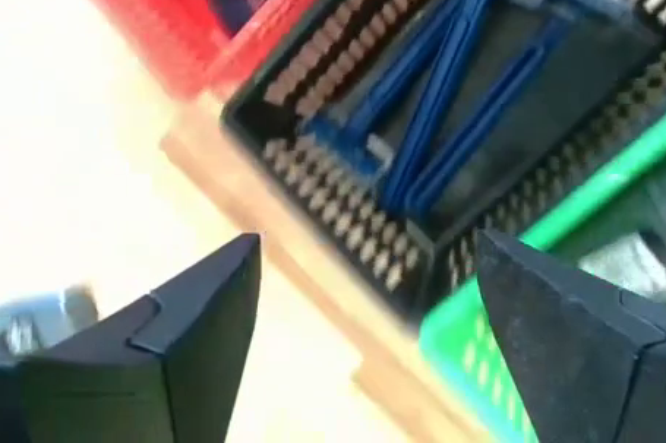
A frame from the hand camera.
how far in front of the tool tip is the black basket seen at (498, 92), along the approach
9.9 cm
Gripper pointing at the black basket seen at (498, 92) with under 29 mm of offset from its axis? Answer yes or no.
no
